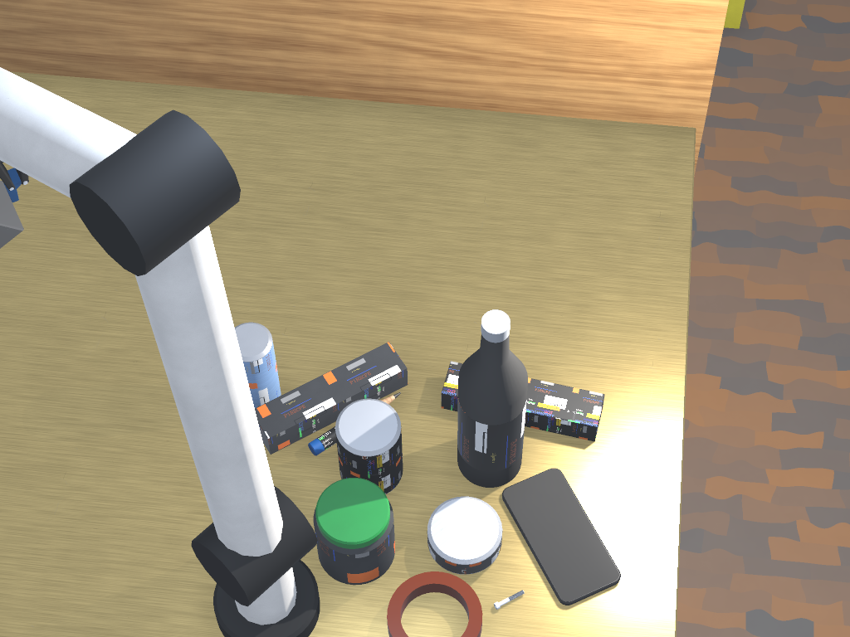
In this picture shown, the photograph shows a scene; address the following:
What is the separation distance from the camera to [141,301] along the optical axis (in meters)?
2.192

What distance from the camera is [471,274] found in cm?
220.9

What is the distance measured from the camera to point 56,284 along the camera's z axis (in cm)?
220.7

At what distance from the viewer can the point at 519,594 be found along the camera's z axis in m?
1.969

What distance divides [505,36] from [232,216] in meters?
0.418

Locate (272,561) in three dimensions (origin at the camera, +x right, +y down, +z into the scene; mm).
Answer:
(-155, 248, 1788)

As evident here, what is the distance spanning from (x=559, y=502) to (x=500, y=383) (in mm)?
223

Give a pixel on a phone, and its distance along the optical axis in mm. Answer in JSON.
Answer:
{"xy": [561, 537], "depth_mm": 2003}

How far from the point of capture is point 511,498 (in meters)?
2.030

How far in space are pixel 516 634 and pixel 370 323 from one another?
1.457ft

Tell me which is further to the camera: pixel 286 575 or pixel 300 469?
pixel 300 469

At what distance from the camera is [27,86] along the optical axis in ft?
4.676

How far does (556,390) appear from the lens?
207.4cm

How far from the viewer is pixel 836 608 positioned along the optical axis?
2.642 m

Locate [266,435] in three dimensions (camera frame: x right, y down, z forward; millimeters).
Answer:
(-184, 137, 2041)

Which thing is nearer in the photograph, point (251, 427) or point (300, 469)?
point (251, 427)

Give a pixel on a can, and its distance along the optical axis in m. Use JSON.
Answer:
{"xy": [464, 535], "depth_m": 1.976}

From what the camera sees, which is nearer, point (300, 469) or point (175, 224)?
point (175, 224)

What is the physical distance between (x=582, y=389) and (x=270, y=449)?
37.5 cm
